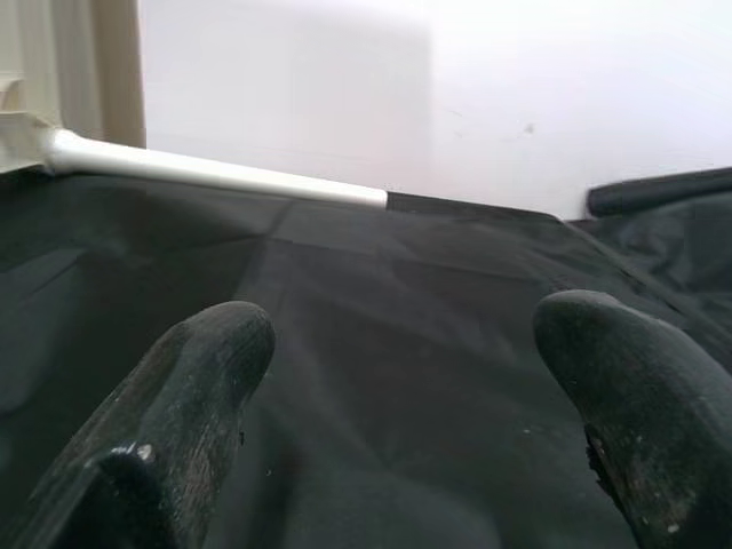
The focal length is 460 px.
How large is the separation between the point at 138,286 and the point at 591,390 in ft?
0.968

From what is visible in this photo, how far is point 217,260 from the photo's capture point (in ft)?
1.182

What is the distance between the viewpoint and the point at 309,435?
20.4 cm

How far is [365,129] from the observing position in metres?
0.644

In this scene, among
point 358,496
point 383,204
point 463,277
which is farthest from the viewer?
point 383,204

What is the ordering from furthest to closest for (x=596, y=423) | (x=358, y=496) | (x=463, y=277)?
(x=463, y=277), (x=358, y=496), (x=596, y=423)

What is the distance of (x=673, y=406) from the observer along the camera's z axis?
6.3cm

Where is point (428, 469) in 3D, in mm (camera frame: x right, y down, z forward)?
(27, 86, 195)

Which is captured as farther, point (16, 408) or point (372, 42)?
point (372, 42)

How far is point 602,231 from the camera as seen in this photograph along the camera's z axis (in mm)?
620

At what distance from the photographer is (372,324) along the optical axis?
30.2cm

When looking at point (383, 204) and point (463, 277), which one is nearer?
point (463, 277)

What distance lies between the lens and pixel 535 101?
633 millimetres

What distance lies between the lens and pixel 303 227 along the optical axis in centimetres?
43.7

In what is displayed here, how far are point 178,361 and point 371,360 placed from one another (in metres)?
0.200

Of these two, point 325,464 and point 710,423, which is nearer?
point 710,423

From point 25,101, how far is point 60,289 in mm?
274

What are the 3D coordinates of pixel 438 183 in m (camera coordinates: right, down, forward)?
(0.105, -0.119, 0.668)

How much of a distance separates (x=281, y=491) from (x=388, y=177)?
1.761 feet

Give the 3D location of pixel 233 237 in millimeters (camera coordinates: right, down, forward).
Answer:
(-113, -25, 400)

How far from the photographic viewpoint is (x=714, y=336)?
1.203 ft

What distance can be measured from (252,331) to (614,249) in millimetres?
573

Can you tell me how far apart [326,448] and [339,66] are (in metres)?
0.542
